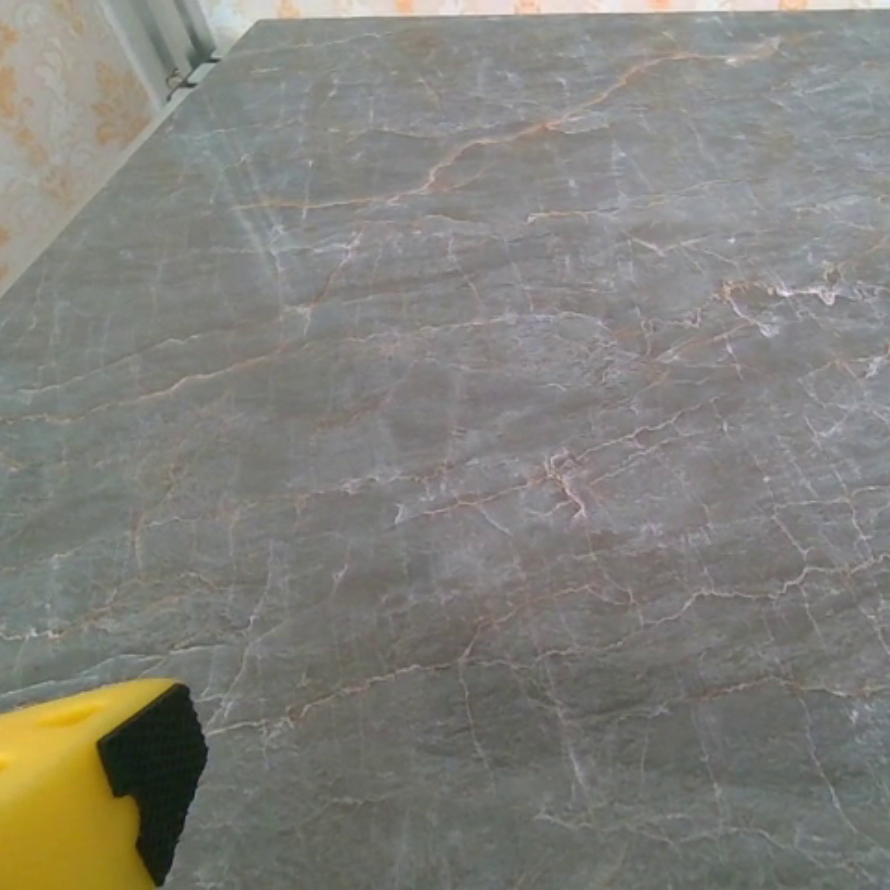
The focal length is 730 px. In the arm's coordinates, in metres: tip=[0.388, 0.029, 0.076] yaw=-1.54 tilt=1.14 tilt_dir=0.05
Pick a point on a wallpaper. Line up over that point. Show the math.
Wallpaper: pixel (58, 102)
Where the gripper would land: (576, 831)
Offset right in the picture ≈ -0.261 m
Offset up in the picture ≈ 0.341 m
Picture right, in the arm's axes = (cos(yaw), sin(yaw)) = (cos(-1.54), sin(-1.54)) = (0.031, -1.000)
Picture up, in the arm's axes = (-sin(yaw), cos(yaw)) = (1.000, 0.031)
Move = offset right × picture right + offset up × picture up = -0.261 × (0.031, -1.000) + 0.341 × (1.000, 0.031) = (0.333, 0.272) m
Goal = tip + move = (0.388, 0.029) + (0.333, 0.272) = (0.721, 0.301) m
Length of the move = √(0.333² + 0.272²) = 0.430 m
Lined up before moving (within 0.02 m)? 0.430 ≥ 0.02, so no
